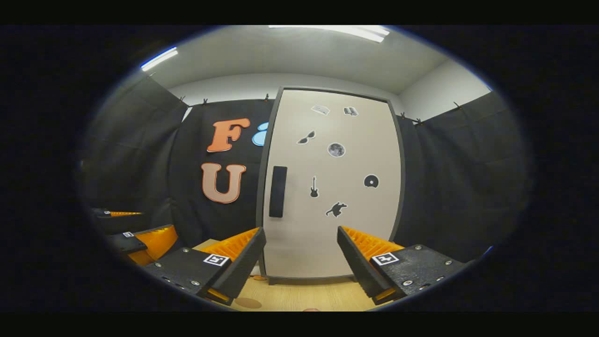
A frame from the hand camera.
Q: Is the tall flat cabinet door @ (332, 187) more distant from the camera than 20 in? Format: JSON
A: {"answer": false}
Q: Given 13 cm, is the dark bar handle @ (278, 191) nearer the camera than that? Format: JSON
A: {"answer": false}
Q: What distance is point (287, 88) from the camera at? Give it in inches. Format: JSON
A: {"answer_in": 16.4}
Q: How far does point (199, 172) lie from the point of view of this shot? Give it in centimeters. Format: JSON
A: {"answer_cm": 86.4}
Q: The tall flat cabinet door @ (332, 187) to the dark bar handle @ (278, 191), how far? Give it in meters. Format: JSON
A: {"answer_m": 0.129}
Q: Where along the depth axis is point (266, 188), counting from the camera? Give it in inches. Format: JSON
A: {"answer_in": 13.4}
